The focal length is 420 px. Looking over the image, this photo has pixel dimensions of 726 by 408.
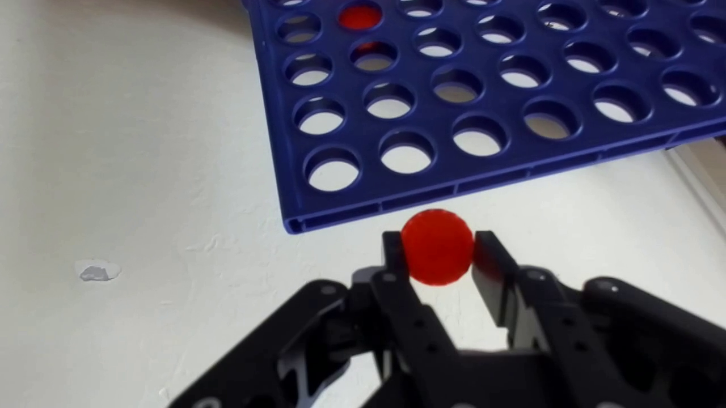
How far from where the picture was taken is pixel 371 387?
0.953ft

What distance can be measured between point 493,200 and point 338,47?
0.358 metres

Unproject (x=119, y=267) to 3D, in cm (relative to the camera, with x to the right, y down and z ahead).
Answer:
(-14.2, 3.5, 24.0)

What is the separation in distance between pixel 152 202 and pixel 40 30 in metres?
0.137

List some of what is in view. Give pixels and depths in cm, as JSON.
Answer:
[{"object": "token", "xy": [436, 247], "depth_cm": 16.0}]

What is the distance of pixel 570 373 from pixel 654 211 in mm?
997

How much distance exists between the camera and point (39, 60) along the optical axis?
0.267 metres

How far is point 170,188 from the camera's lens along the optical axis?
0.280 metres

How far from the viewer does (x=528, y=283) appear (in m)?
0.122

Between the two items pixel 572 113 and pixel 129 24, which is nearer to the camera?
pixel 572 113

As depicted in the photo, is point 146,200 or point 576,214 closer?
point 146,200

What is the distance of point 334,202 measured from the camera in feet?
0.586

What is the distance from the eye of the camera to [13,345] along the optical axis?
0.198 m

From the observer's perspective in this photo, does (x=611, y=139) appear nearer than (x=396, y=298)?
No

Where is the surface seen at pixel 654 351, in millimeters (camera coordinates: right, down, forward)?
(75, 38, 108)

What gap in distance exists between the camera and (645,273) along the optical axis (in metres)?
0.695

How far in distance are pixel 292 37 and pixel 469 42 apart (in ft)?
0.315

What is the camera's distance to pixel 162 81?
314mm
